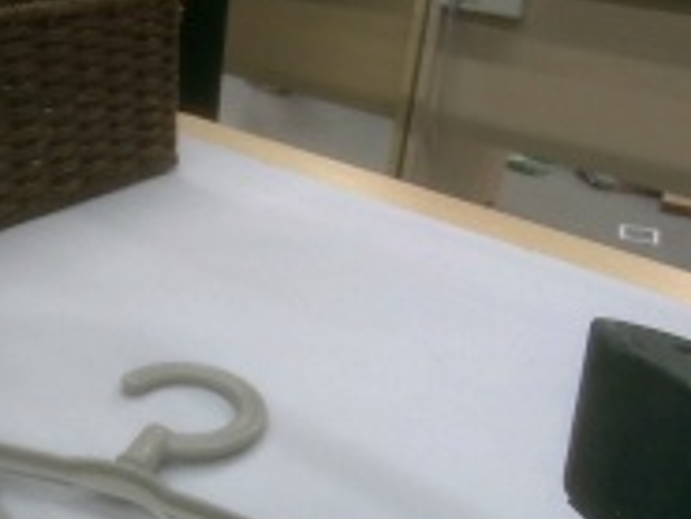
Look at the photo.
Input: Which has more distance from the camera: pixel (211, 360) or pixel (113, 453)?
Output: pixel (211, 360)
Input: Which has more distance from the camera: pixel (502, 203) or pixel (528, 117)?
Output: pixel (502, 203)
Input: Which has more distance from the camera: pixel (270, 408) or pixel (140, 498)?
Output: pixel (270, 408)
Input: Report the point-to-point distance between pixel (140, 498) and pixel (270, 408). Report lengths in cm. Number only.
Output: 7.9
